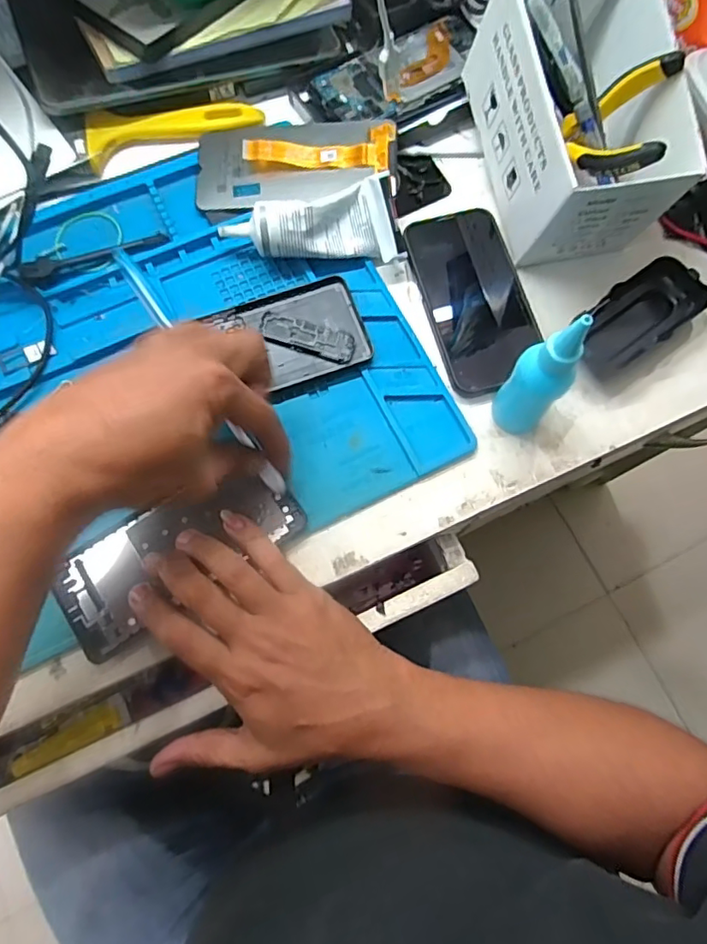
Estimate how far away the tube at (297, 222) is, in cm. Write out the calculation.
Endpoints: (220, 236), (384, 195)
Actual size ≈ 12.7 cm
Size in the image = √((384 − 220)² + (236 − 195)²) = 169 px
Focal length ≈ 550 px
Distance from the camera = focal length × actual size ÷ size in the image = 550 × 12.7 ÷ 169 = 41.3 cm
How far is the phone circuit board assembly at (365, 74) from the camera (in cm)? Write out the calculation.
Endpoints: (304, 110), (474, 29)
Actual size ≈ 16.0 cm
Size in the image = √((474 − 304)² + (110 − 29)²) = 188 px
Distance from the camera = focal length × actual size ÷ size in the image = 550 × 16.0 ÷ 188 = 46.8 cm
